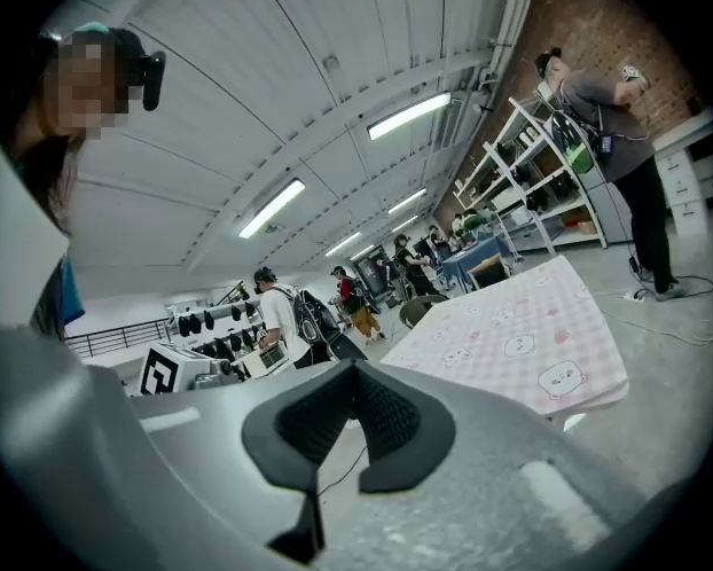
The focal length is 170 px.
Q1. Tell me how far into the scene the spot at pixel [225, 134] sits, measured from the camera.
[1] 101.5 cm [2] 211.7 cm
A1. [1] 101.5 cm

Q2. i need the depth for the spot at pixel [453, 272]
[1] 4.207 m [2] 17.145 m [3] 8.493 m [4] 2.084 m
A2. [4] 2.084 m

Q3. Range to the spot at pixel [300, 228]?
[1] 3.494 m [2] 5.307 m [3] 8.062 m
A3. [1] 3.494 m

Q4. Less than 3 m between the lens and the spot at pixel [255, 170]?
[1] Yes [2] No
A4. [1] Yes

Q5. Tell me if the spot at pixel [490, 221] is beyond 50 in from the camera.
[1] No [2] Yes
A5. [2] Yes

